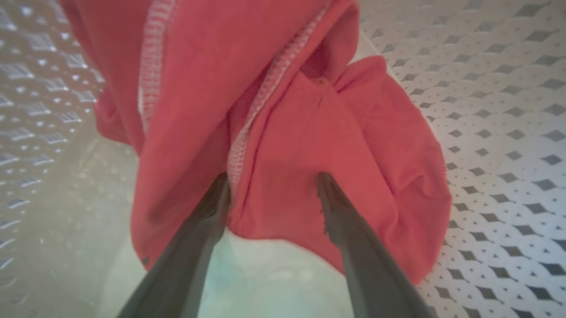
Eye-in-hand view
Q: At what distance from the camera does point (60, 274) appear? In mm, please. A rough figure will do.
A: Point (60, 274) sits about 117 millimeters away.
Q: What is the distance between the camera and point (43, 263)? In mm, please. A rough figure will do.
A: It's about 112 millimeters away.
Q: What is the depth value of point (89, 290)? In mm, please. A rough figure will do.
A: About 123 millimeters from the camera.
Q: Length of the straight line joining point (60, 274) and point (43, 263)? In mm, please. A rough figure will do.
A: approx 11 millimeters
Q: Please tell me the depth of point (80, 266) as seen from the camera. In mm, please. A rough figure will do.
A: I'd estimate 121 millimeters.
